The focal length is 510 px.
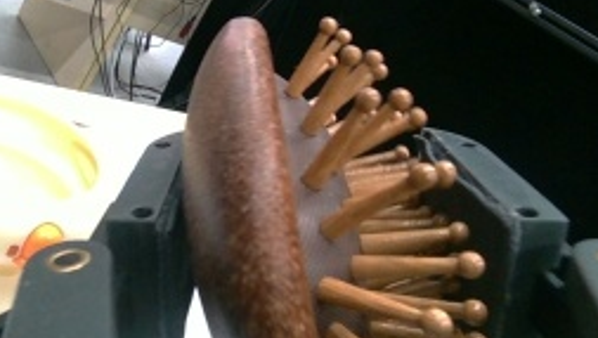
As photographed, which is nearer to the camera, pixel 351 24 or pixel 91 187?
pixel 91 187

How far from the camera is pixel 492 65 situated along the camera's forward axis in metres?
1.242

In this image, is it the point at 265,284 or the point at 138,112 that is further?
the point at 138,112

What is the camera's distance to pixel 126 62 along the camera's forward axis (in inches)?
70.04

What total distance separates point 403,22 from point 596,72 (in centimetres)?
48.9

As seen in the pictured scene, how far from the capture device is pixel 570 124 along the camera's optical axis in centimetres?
113.9

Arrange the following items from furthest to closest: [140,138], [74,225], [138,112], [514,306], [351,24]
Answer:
[351,24], [138,112], [140,138], [74,225], [514,306]

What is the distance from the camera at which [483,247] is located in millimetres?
85

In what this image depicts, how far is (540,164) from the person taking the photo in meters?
1.181

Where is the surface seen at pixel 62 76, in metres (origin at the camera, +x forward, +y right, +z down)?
(1.683, -0.812, -0.315)

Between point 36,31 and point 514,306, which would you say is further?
point 36,31

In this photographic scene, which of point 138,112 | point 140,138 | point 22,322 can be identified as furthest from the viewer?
point 138,112

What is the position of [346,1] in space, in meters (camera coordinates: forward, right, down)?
(1.516, 0.137, -0.499)

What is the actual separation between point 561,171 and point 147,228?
1.228m

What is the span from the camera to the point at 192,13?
5.668ft

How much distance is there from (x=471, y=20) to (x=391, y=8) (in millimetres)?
239

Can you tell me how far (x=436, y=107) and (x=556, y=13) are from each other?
338 millimetres

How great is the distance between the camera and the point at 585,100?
111.9cm

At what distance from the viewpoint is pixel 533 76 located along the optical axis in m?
1.182

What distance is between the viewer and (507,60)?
48.01 inches

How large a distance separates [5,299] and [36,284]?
18.6 cm

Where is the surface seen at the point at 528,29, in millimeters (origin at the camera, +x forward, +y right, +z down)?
(1186, 514, -316)

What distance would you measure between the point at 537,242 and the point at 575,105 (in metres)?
1.194
